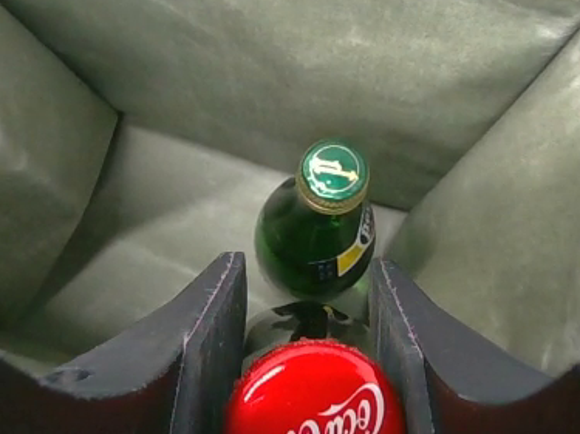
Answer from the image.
Input: Is it the case that the canvas bag seen at (211,2) is closer to the camera than point (36,11)? True or false?
Output: true
Input: Is it the case that point (160,224) is closer to the camera than point (362,101)? True or false?
Output: false
Input: Is it the case that point (238,272) is closer to the camera than point (65,68)? True or false?
Output: true
